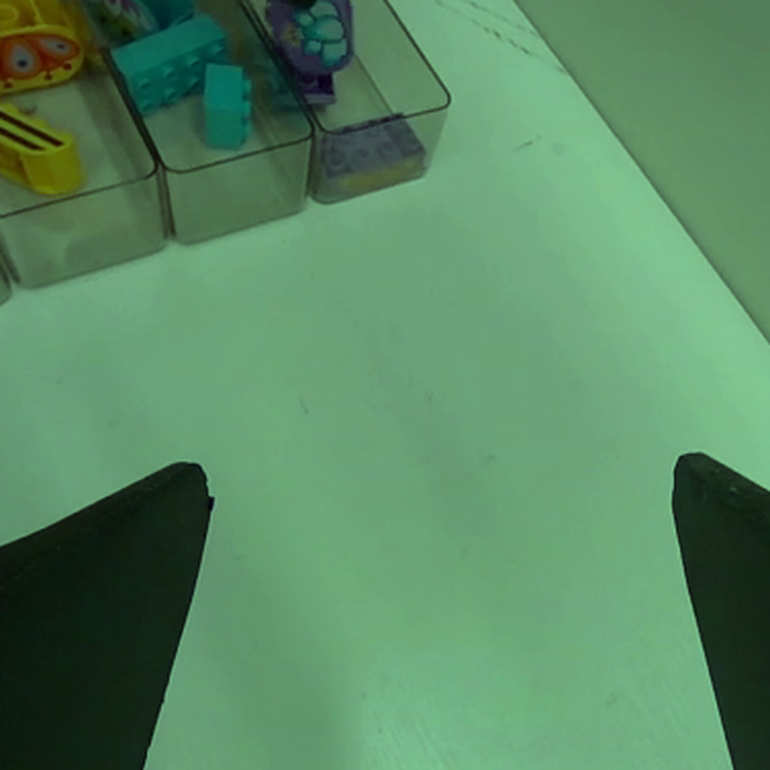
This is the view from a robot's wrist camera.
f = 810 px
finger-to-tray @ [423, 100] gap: 357 mm
